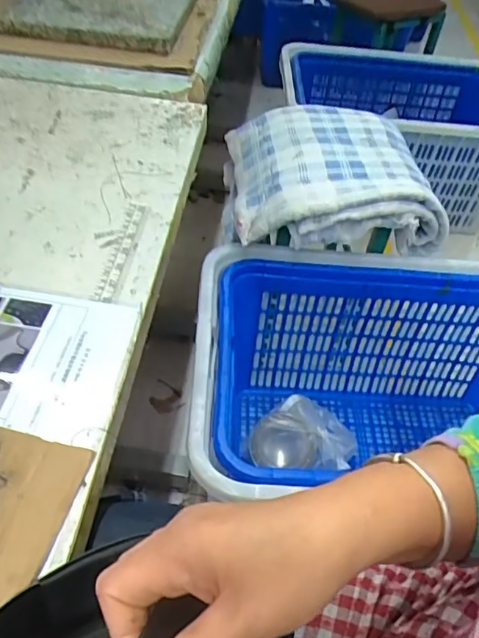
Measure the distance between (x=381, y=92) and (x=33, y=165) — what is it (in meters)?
1.81

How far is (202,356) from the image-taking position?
92.1 cm

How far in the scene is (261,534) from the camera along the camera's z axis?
0.767 ft

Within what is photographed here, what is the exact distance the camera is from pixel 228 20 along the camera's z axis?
1116 mm

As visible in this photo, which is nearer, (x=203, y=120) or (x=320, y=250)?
(x=203, y=120)

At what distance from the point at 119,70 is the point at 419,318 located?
2.615ft

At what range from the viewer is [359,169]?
1.13 meters

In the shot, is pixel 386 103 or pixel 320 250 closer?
pixel 320 250

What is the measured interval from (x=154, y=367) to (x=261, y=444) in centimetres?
37.6

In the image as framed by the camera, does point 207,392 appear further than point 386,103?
No

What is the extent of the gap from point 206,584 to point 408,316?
1.06 metres

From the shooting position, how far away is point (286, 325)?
124.0cm

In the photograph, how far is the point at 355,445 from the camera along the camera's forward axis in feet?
3.94

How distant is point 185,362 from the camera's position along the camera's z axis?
1.41m

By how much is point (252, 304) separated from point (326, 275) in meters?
0.18

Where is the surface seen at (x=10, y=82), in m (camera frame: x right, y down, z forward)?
(-0.334, -0.343, 0.793)

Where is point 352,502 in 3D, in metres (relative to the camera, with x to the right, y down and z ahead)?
(0.055, 0.090, 0.255)

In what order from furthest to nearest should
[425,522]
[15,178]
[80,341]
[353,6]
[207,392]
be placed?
[353,6] → [207,392] → [15,178] → [80,341] → [425,522]

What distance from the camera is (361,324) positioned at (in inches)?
48.33

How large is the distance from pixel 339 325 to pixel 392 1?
1.41 m

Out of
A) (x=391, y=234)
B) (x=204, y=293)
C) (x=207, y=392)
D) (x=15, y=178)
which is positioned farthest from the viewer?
(x=391, y=234)

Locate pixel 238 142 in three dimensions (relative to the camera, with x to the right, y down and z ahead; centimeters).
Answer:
(-0.3, -41.3, 127.8)

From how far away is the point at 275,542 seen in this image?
0.760 feet
